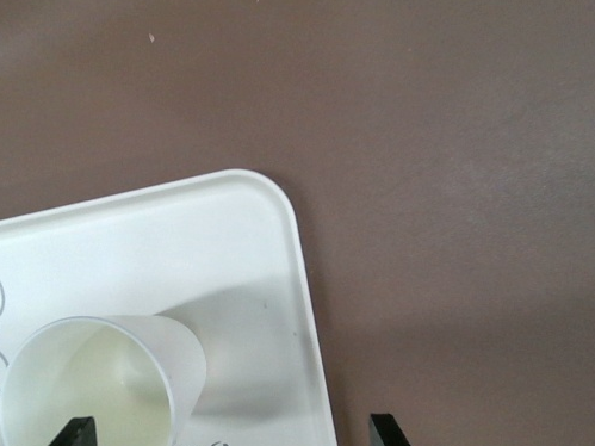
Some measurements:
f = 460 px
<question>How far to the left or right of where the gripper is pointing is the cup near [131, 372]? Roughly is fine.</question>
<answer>left: 6 centimetres</answer>
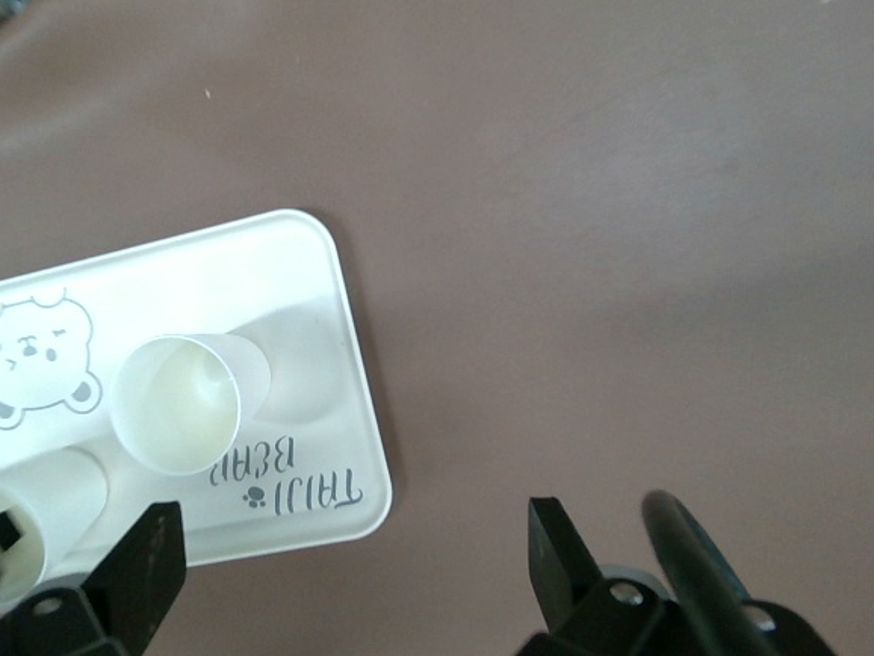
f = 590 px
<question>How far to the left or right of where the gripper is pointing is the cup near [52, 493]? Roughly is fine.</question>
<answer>left: 20 centimetres</answer>
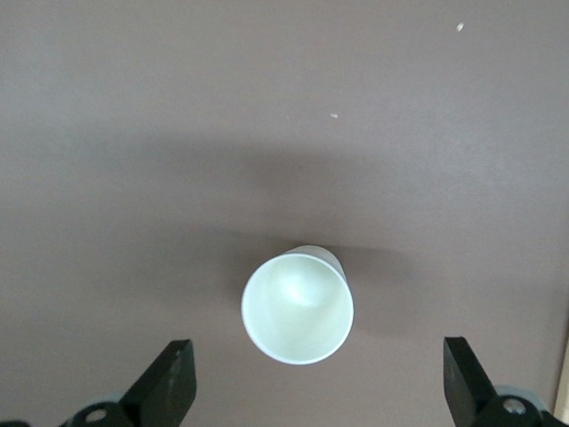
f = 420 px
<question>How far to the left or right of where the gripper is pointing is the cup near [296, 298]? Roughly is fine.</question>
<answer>left: 3 centimetres</answer>
